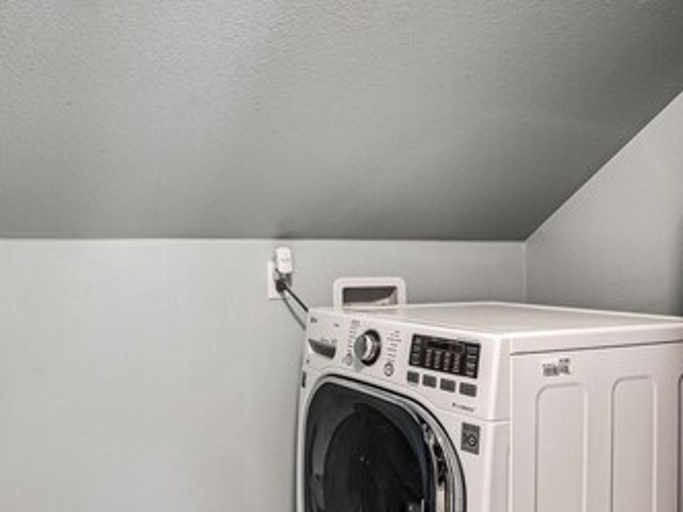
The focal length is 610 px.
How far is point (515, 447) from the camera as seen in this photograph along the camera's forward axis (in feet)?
3.61

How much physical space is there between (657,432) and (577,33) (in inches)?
33.8

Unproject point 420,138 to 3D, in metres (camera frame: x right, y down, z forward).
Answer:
(0.18, -0.29, 1.65)

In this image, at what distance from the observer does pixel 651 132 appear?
6.04 feet

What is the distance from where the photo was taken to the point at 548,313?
1623 mm

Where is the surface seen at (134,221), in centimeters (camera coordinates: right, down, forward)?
(-55, -9, 156)

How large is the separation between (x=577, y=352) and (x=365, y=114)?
0.70 m

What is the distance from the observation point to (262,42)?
1.25 meters

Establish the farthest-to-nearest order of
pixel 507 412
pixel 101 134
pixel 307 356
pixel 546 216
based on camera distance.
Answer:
pixel 546 216 → pixel 307 356 → pixel 101 134 → pixel 507 412

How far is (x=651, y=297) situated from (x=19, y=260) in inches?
66.9

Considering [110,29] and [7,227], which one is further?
[7,227]

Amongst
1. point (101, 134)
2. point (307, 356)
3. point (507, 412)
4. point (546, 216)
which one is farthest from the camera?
point (546, 216)

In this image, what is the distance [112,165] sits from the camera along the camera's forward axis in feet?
4.57

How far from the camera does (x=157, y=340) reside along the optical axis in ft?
5.43

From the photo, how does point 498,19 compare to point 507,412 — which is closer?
point 507,412

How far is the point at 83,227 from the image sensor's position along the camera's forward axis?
153 centimetres

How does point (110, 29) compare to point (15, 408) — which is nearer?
point (110, 29)

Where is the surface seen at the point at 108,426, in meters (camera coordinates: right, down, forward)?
(-0.65, 0.47, 1.59)

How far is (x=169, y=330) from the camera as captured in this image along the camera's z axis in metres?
1.67

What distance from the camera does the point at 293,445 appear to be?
6.00 ft

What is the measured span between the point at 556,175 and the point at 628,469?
97cm

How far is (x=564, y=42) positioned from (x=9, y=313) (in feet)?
4.87

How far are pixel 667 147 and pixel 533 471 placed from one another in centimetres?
107
